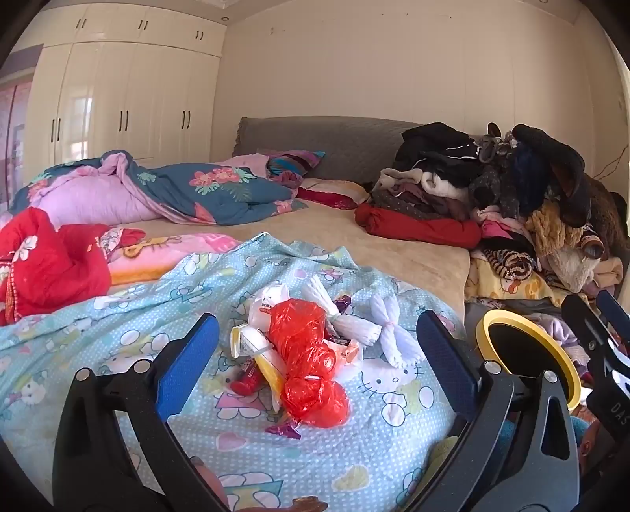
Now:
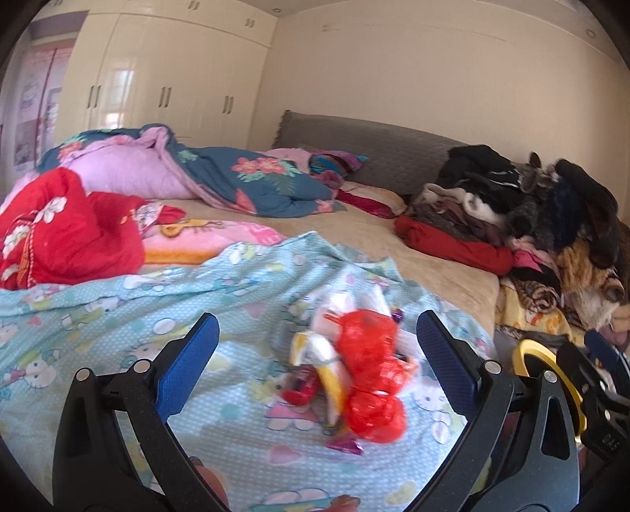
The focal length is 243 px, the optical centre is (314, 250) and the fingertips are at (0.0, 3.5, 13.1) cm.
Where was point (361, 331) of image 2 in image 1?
[288, 320]
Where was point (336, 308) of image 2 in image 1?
[269, 300]
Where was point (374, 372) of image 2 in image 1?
[301, 357]
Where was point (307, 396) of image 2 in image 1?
[249, 385]
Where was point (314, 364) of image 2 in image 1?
[251, 355]
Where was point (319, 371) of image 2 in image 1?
[257, 362]
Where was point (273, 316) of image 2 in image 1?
[223, 317]
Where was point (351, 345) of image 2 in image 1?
[280, 333]
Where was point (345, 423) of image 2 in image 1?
[286, 409]
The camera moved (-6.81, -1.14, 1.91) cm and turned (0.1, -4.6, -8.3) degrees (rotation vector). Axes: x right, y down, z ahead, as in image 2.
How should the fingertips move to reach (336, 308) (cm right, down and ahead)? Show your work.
In image 1: (269, 300)
Lens distortion: small
Without the rotation = (269, 300) rotated by (-0.1, 4.6, 8.3) degrees = (282, 294)
Disparity in x = 282 - 336 = -54 px
Pixels from centre = 282 - 314 = -32 px
Depth = (focal length · move right - pixels from centre · move ahead) / disparity = (243 · (-6.81) - (-32) · 1.91) / (-54) = (-1654.83 - (-61.12)) / (-54) = -1593.71 / (-54) = 29.5 cm
Right of the camera = (x - centre x) · depth / focal length = (336 - 314) · 29.5 / 243 = 2.7 cm
Down from the camera = (y - centre y) · depth / focal length = (308 - 250) · 29.5 / 243 = 7.0 cm
From the fingertips = (right, down, depth) - fingertips = (2.7, 7.0, 29.5) - (0.0, 3.5, 13.1) = (2.7, 3.5, 16.4) cm
If I closed now, would that point be between the fingertips? no
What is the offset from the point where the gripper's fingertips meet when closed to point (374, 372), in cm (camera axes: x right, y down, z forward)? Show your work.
In image 1: (301, 357)
Lens distortion: too large to triangulate
Depth by eye ≈ 20.8 cm
Right of the camera ≈ 5.7 cm
Down from the camera ≈ 11.7 cm
From the fingertips = (right, down, depth) - fingertips = (5.7, 11.7, 20.8) - (0.0, 3.5, 13.1) = (5.7, 8.2, 7.7) cm
If I closed now, would that point be between the fingertips? no
